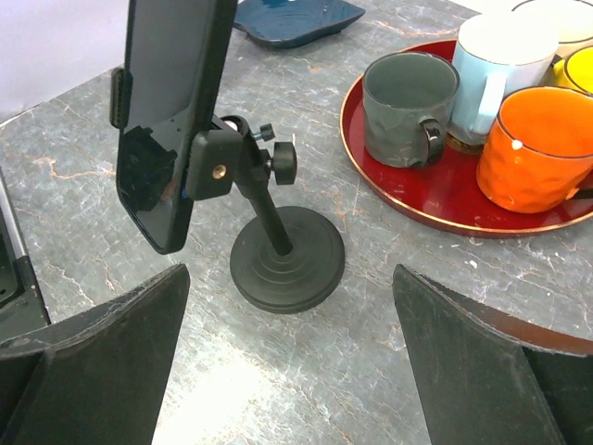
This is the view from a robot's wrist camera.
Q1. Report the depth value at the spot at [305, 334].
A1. 31.7 centimeters

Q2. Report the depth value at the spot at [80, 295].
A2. 36.8 centimeters

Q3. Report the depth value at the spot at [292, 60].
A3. 54.4 centimeters

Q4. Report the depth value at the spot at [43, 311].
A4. 36.1 centimeters

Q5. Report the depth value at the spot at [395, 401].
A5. 27.9 centimeters

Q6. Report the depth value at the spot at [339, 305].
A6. 32.7 centimeters

